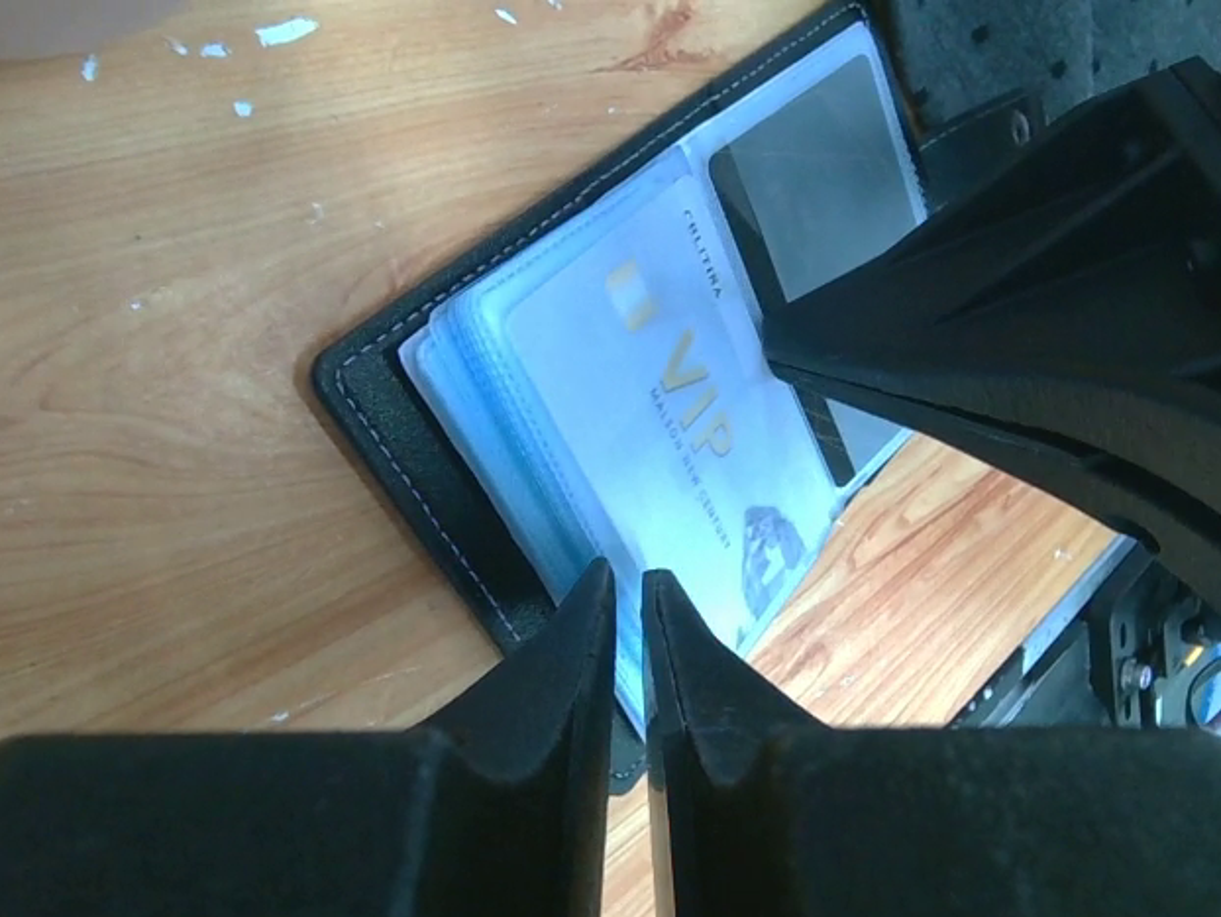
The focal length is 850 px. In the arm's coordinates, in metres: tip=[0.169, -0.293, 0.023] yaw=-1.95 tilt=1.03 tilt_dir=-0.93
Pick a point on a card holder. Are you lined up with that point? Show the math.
Card holder: at (362, 387)
Spot straight below the gripper: (573, 572)
Gap right in the picture ≈ -0.045 m
Gap up in the picture ≈ 0.033 m
Picture right, in the arm's axes = (cos(yaw), sin(yaw)) = (cos(-1.95), sin(-1.95)) = (-0.370, -0.929)
Picture up, in the arm's axes = (-sin(yaw), cos(yaw)) = (0.929, -0.370)
Move = gap right × picture right + gap up × picture up = -0.045 × (-0.370, -0.929) + 0.033 × (0.929, -0.370) = (0.047, 0.030) m
Goal = tip + move = (0.169, -0.293) + (0.047, 0.030) = (0.216, -0.263) m
Length of the move = √(0.047² + 0.030²) = 0.056 m
Lined up (within 0.02 m)? 0.056 ≥ 0.02, so no
